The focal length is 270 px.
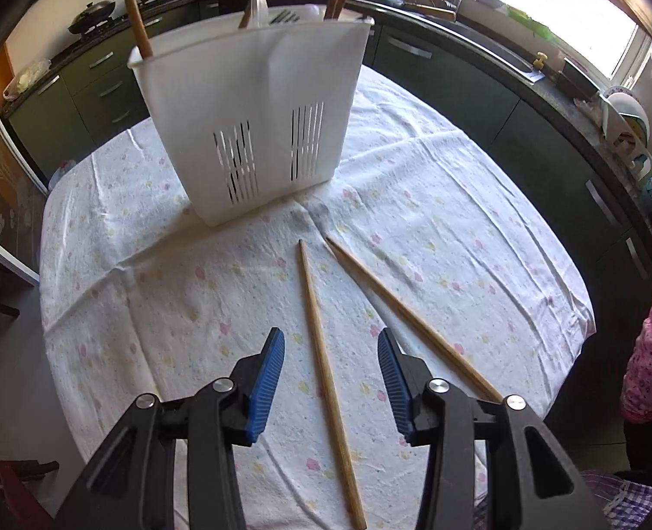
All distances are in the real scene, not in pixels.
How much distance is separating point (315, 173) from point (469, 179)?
19.2cm

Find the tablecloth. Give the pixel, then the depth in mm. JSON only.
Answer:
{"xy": [441, 228], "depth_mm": 243}

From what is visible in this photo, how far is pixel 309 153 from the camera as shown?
20.1 cm

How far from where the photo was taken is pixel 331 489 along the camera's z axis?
0.140 metres

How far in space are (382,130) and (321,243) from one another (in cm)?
18.7

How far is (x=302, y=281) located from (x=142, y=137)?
306 millimetres

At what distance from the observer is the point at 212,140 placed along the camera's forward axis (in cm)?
14.3

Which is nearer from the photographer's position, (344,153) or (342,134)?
(342,134)

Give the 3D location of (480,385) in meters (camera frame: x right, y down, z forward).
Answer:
(0.129, 0.101, 0.180)

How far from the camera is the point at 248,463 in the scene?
14.4 cm

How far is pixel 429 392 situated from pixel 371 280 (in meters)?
0.144

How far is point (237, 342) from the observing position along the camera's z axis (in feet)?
0.596

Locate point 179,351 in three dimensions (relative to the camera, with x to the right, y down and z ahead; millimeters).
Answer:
(-111, 65, 173)

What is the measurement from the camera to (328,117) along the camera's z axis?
0.176m

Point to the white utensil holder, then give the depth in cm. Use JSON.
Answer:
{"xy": [255, 103], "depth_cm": 13.4}

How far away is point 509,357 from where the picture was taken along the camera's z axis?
0.193 metres

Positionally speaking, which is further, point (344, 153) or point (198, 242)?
point (344, 153)

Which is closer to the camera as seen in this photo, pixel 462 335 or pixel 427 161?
pixel 462 335

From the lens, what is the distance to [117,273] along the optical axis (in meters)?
0.190
